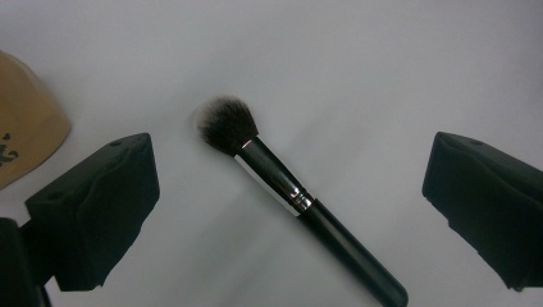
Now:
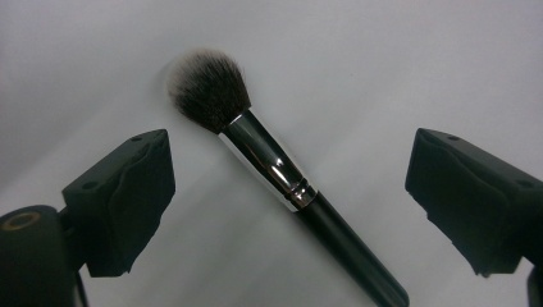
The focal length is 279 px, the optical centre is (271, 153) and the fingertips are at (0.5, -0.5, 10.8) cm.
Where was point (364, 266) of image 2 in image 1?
[366, 266]
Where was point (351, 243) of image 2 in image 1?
[349, 243]
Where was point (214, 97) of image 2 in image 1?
[231, 128]
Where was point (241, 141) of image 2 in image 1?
[252, 160]
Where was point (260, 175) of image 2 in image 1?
[268, 186]
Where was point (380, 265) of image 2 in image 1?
[379, 264]
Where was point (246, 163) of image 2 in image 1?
[257, 178]
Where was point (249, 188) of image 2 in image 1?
[256, 198]
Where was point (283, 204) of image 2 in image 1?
[287, 209]
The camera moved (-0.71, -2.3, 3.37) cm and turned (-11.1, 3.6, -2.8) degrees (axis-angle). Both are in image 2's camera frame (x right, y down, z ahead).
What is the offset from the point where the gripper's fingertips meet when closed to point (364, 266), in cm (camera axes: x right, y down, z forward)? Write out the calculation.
Same point in image 1: (366, 266)
Lens distortion: small
With the camera's turn undone = (366, 266) rotated by (11.1, -3.6, 2.8) degrees = (338, 209)
Disparity in y = 209 − 266 = -57 px
Pixels from centre = 209 − 153 = 56 px
Depth = (focal length × move down − pixels from centre × move ahead) ÷ disparity = (279 × (-2.3) − 56 × 3.37) ÷ (-57) = (-641.7 − 188.72) ÷ (-57) = -830.42 ÷ (-57) = 14.6 cm
Right of the camera = (x − centre x) × depth ÷ focal length = (364 − 271) × 14.6 ÷ 279 = 4.9 cm
Down from the camera = (y − centre y) × depth ÷ focal length = (266 − 153) × 14.6 ÷ 279 = 5.9 cm
From the fingertips = (right, down, depth) − fingertips = (4.9, 5.9, 14.6) − (0.5, -0.5, 10.8) = (4.4, 6.4, 3.8) cm
Is that point where the fingertips would close? no
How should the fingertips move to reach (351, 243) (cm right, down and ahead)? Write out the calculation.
Same point in image 1: (349, 243)
Lens distortion: small
With the camera's turn undone = (349, 243) rotated by (11.1, -3.6, 2.8) degrees = (325, 188)
Disparity in y = 188 − 243 = -55 px
Pixels from centre = 188 − 153 = 35 px
Depth = (focal length × move down − pixels from centre × move ahead) ÷ disparity = (279 × (-2.3) − 35 × 3.37) ÷ (-55) = (-641.7 − 117.95) ÷ (-55) = -759.65 ÷ (-55) = 13.8 cm
Right of the camera = (x − centre x) × depth ÷ focal length = (351 − 271) × 13.8 ÷ 279 = 4.0 cm
Down from the camera = (y − centre y) × depth ÷ focal length = (243 − 153) × 13.8 ÷ 279 = 4.5 cm
From the fingertips = (right, down, depth) − fingertips = (4.0, 4.5, 13.8) − (0.5, -0.5, 10.8) = (3.5, 5.0, 3.0) cm
Is that point where the fingertips would close? no
